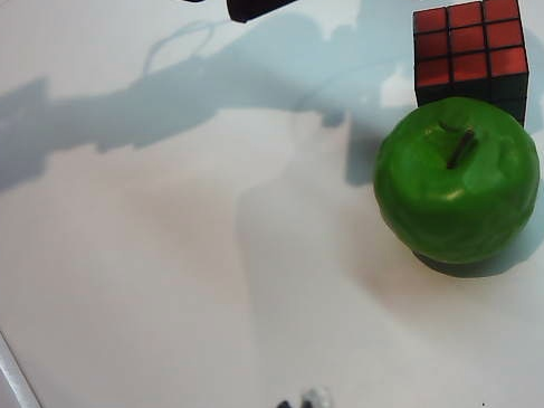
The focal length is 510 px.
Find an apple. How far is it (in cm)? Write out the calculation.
Location: (457, 174)
Endpoints: (398, 238), (515, 121)
Size in pixels = sqrt((515 - 398)**2 + (238 - 121)**2) = 165 px
True size ~ 7.7 cm
Depth = focal length * true size / size in pixels = 510 * 7.7 / 165 = 23.8 cm
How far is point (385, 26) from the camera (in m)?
0.371
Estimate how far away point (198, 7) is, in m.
0.436
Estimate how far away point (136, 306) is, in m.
0.317
